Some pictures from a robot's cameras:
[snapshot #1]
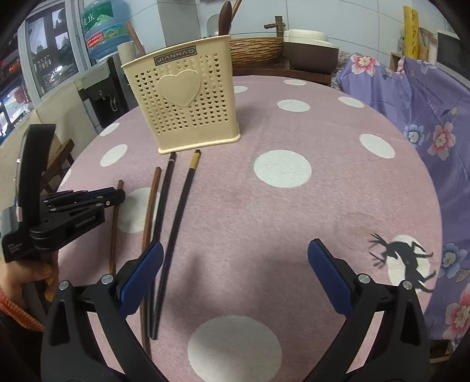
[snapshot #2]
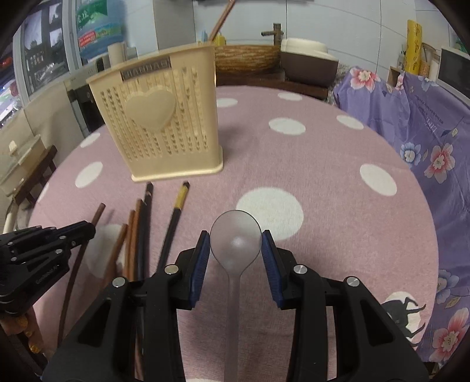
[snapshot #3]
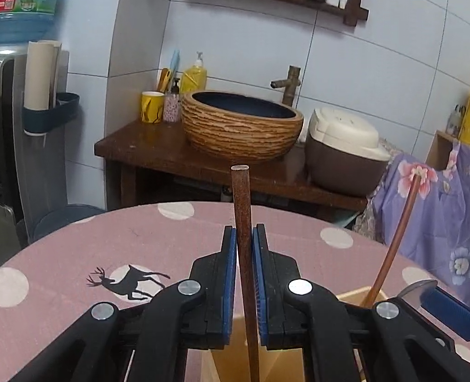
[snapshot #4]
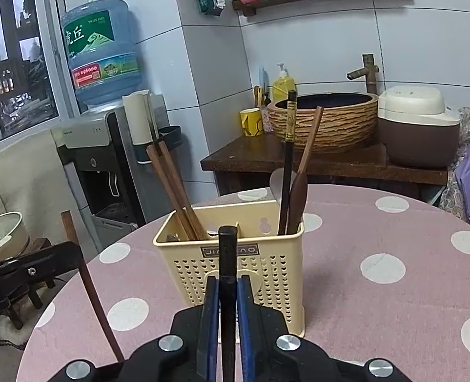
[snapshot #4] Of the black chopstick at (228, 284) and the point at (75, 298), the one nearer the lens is the black chopstick at (228, 284).
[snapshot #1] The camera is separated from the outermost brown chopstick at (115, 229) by 7.1 inches.
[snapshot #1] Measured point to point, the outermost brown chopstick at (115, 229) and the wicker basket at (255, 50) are 32.4 inches apart.
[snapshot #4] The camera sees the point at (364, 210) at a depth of 21.8 inches.
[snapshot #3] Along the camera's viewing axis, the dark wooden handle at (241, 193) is 4.3 inches out.
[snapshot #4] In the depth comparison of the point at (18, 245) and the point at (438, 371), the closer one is the point at (438, 371).
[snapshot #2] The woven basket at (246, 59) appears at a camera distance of 23.8 inches.
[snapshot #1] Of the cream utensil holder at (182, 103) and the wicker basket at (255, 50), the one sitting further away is the wicker basket.
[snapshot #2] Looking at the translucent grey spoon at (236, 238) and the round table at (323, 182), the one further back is the round table.
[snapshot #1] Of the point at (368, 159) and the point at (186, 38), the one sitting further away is the point at (186, 38).
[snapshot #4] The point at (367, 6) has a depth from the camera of 36.2 inches.
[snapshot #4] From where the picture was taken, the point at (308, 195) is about 25.7 inches away.
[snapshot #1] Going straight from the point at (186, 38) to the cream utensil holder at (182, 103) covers 40.7 inches.
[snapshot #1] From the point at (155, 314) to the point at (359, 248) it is 7.6 inches.
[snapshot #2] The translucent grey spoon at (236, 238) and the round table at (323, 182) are 5.9 inches apart.
